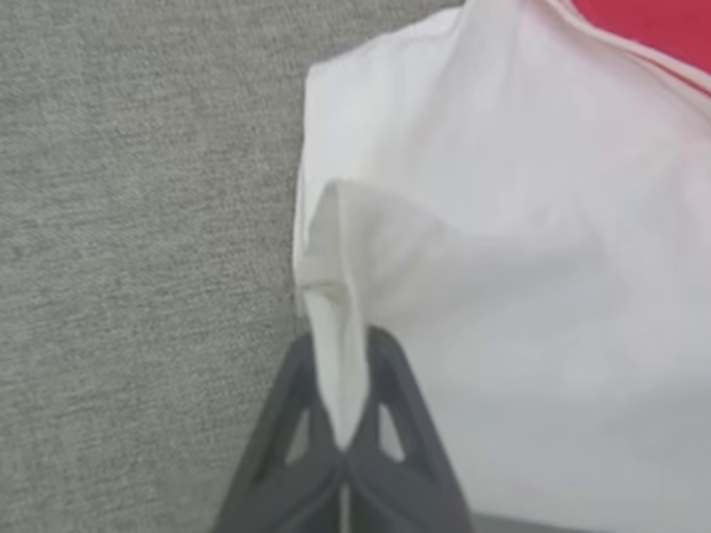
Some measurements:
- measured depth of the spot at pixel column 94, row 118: 7.1 inches.
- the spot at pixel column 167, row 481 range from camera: 6.4 inches.
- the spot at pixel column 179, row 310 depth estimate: 6.7 inches.
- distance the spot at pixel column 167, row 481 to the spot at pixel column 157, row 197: 2.3 inches.
